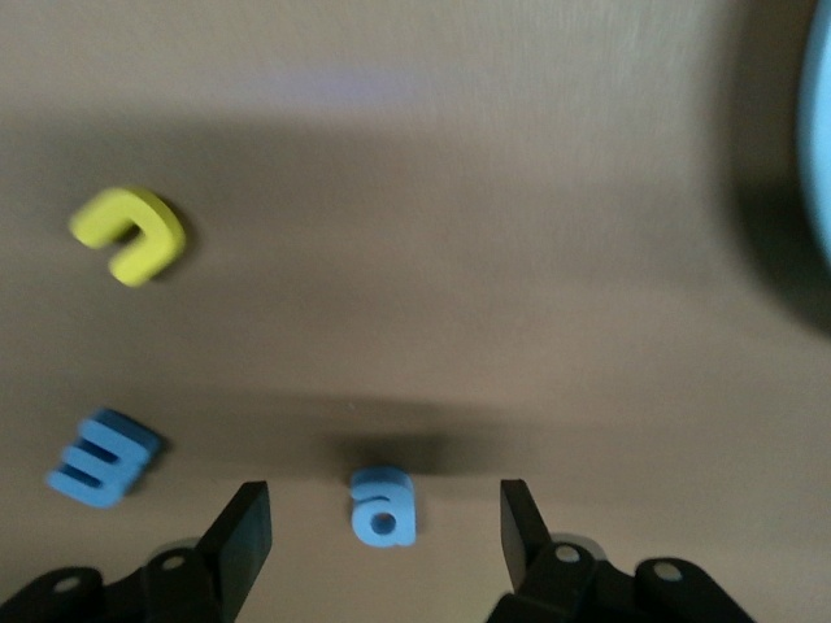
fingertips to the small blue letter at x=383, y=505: 2.4 centimeters.
